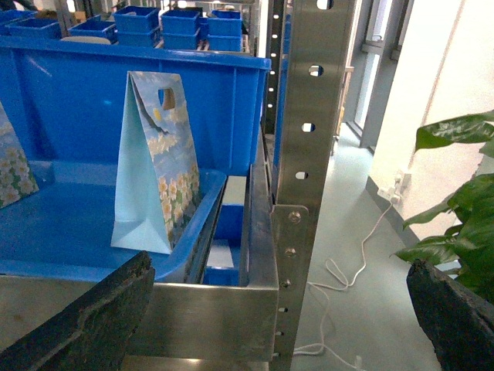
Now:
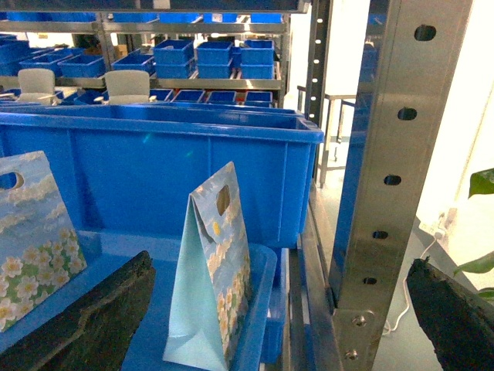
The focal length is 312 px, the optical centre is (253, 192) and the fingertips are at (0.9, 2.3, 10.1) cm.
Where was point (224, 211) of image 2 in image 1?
[168, 109]
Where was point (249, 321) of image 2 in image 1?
[194, 217]
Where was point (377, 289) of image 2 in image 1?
[309, 183]
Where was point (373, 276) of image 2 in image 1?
[305, 170]
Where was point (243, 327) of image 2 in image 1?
[189, 223]
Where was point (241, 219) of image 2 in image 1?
[189, 132]
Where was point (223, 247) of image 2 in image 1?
[166, 141]
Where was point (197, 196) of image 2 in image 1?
[137, 76]
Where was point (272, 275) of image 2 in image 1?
[220, 187]
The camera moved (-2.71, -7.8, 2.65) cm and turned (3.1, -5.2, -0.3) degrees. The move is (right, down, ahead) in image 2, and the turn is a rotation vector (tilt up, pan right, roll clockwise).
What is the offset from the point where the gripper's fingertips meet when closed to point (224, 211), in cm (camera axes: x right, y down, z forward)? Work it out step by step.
Same point in image 1: (168, 109)
Lens distortion: small
With the camera's turn undone = (168, 109) rotated by (-3.1, 5.2, 0.3) degrees = (199, 128)
Parallax in y = 128 − 211 = -83 px
Pixels from centre = 128 − 192 = -64 px
Depth = (focal length × move down − pixels from centre × move ahead) / parallax = (312 × (-7.8) − (-64) × 2.65) / (-83) = (-2433.6 − (-169.6)) / (-83) = -2264 / (-83) = 27.3 cm
Right of the camera = (x − centre x) × depth / focal length = (224 − 253) × 27.3 / 312 = -2.5 cm
Down from the camera = (y − centre y) × depth / focal length = (211 − 192) × 27.3 / 312 = 1.7 cm
From the fingertips = (right, down, depth) − fingertips = (-2.5, 1.7, 27.3) − (0.9, 2.3, 10.1) = (-3.4, -0.6, 17.2) cm
If I closed now, would that point be between the fingertips? no
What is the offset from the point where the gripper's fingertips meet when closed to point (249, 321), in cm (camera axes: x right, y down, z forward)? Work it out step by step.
Same point in image 1: (194, 217)
Lens distortion: small
With the camera's turn undone = (194, 217) rotated by (-3.1, 5.2, 0.3) degrees = (222, 233)
Parallax in y = 233 − 321 = -88 px
Pixels from centre = 233 − 192 = 41 px
Depth = (focal length × move down − pixels from centre × move ahead) / parallax = (312 × (-7.8) − 41 × 2.65) / (-88) = (-2433.6 − 108.65) / (-88) = -2542.25 / (-88) = 28.9 cm
Right of the camera = (x − centre x) × depth / focal length = (249 − 253) × 28.9 / 312 = -0.4 cm
Down from the camera = (y − centre y) × depth / focal length = (321 − 192) × 28.9 / 312 = 11.9 cm
From the fingertips = (right, down, depth) − fingertips = (-0.4, 11.9, 28.9) − (0.9, 2.3, 10.1) = (-1.3, 9.6, 18.8) cm
If I closed now, would that point be between the fingertips? no
